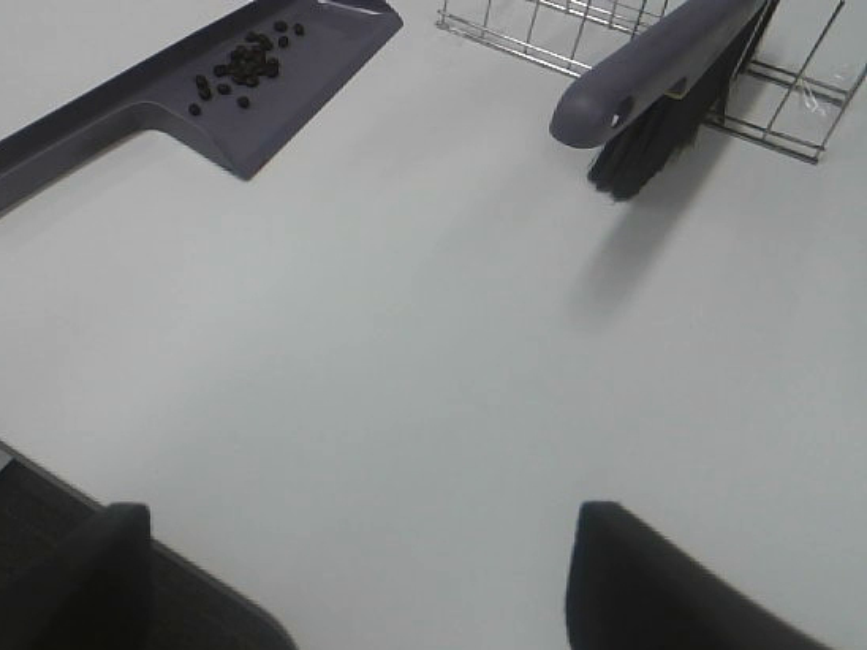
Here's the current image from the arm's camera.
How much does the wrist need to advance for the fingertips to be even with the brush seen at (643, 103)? about 0.292 m
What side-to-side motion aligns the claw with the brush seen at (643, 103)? right: 0.140 m
